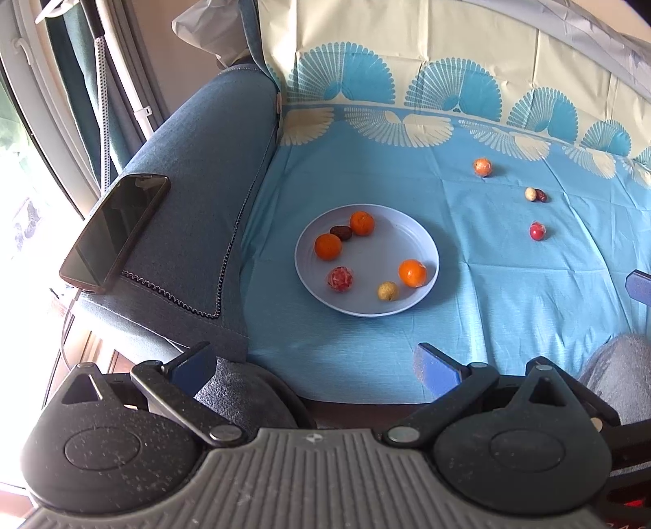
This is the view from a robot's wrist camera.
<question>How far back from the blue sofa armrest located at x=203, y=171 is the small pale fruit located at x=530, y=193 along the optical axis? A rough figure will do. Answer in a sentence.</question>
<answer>The gap is 101 millimetres.</answer>
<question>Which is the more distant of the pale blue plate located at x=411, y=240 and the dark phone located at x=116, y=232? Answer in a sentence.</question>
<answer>The pale blue plate is further away.</answer>
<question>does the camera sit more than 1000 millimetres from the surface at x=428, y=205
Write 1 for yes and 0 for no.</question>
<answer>0</answer>
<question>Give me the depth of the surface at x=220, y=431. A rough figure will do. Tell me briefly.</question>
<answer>Roughly 60 millimetres.</answer>
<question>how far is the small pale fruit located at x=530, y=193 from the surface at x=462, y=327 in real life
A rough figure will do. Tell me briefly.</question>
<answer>Close to 351 millimetres.</answer>
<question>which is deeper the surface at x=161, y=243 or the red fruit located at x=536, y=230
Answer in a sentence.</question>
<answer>The farther one is the red fruit located at x=536, y=230.</answer>
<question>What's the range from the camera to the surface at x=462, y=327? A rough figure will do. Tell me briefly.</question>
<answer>About 357 millimetres.</answer>
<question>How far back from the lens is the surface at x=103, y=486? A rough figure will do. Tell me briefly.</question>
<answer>Depth: 35 millimetres.</answer>
